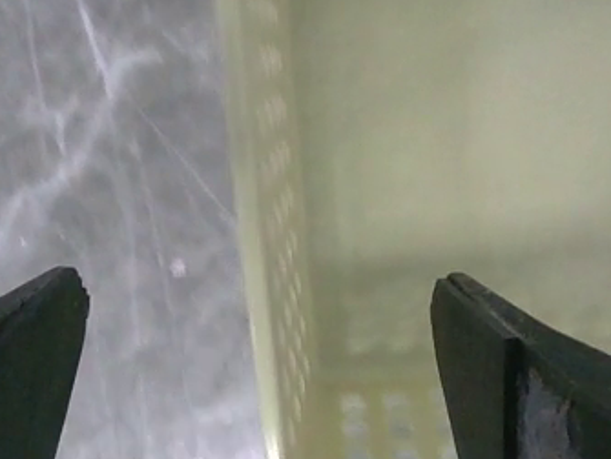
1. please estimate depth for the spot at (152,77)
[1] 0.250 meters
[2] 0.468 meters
1
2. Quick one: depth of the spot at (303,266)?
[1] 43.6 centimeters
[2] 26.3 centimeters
2
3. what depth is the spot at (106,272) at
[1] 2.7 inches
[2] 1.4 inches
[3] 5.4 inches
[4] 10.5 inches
4
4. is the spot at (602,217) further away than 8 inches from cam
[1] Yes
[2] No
1
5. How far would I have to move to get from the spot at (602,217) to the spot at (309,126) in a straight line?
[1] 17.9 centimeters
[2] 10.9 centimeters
2
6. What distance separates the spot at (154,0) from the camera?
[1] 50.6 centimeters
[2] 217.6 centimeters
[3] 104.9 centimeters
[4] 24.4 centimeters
4
